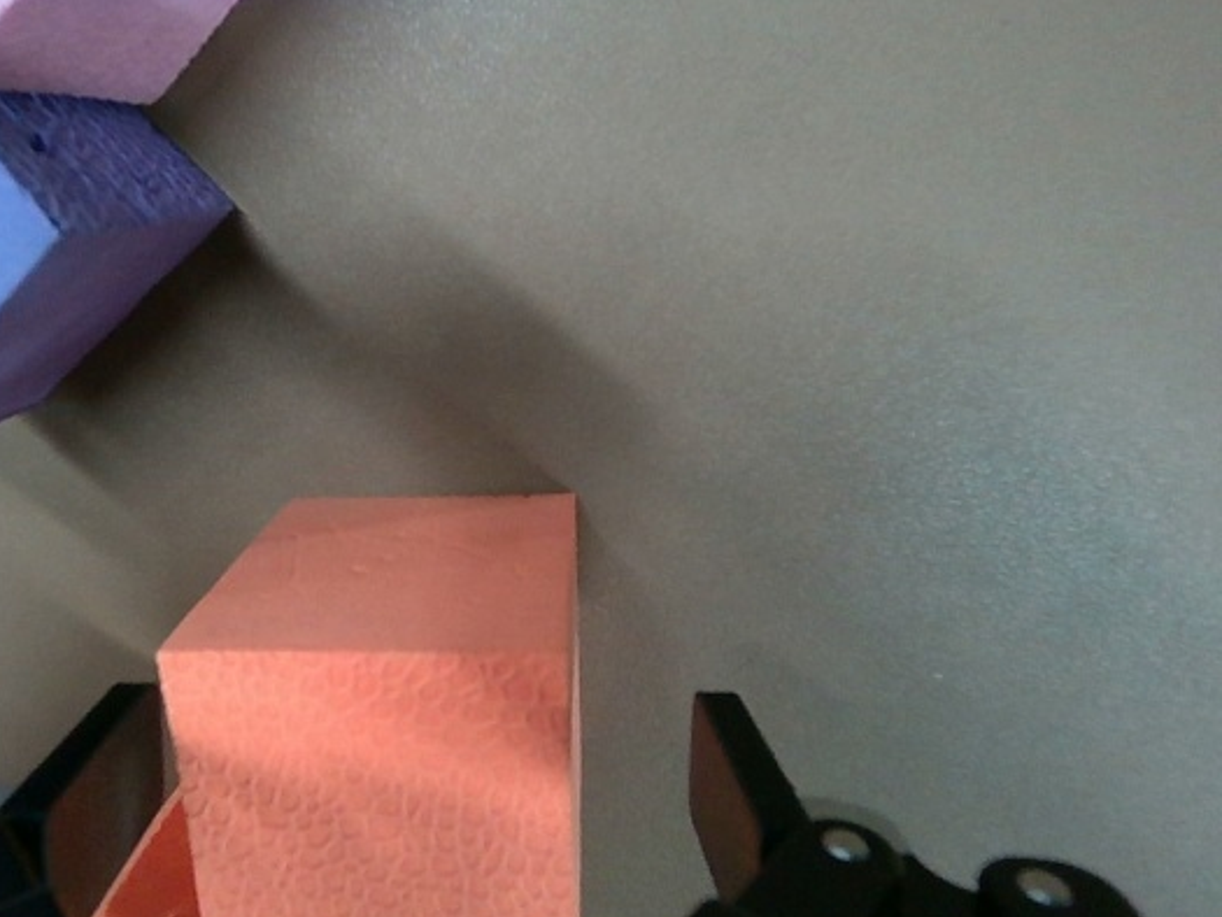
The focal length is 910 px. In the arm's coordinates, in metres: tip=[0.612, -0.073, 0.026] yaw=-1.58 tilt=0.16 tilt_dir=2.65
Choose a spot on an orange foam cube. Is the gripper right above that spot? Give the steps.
Orange foam cube: at (387, 736)
Going straight down, the gripper lands at: (427, 737)
Gap right in the image: about 0.000 m
Gap up in the image: about 0.021 m
Image right, in the arm's axes = (cos(yaw), sin(yaw)) = (cos(-1.58), sin(-1.58)) = (-0.009, -1.000)
Image up, in the arm's axes = (-sin(yaw), cos(yaw)) = (1.000, -0.009)
Move = gap right * image right + gap up * image up = 0.000 * (-0.009, -1.000) + 0.021 * (1.000, -0.009) = (0.021, 0.000) m
New position = tip + move = (0.612, -0.073) + (0.021, 0.000) = (0.633, -0.073) m
Distance to move = sqrt(0.021^2 + 0.000^2) = 0.021 m
Lined up (within 0.02 m)? 0.021 >= 0.02, so no
